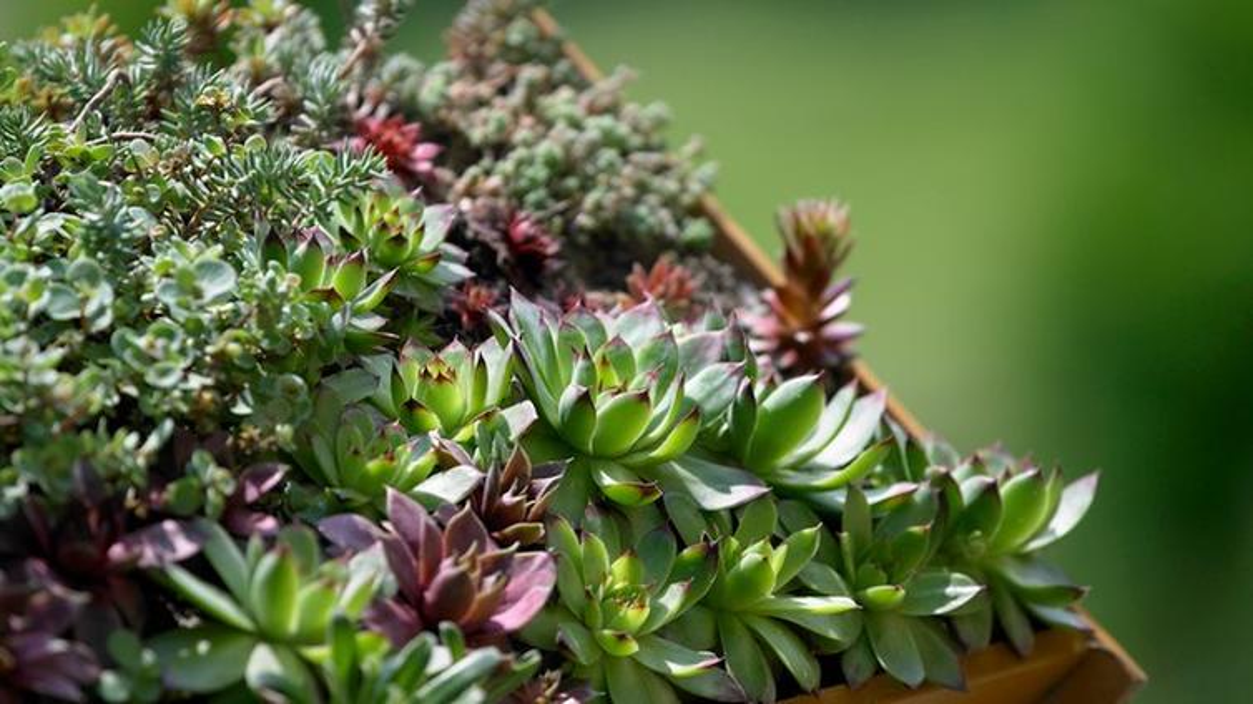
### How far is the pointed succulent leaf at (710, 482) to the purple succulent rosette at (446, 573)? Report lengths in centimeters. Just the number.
10.3

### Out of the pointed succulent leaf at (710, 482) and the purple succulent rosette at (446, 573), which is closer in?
purple succulent rosette

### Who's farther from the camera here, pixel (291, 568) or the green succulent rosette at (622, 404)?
green succulent rosette at (622, 404)

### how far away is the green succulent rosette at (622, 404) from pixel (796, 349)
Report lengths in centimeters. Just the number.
16.8

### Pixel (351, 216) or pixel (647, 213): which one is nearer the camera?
pixel (351, 216)

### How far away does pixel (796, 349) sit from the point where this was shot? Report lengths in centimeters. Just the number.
72.6

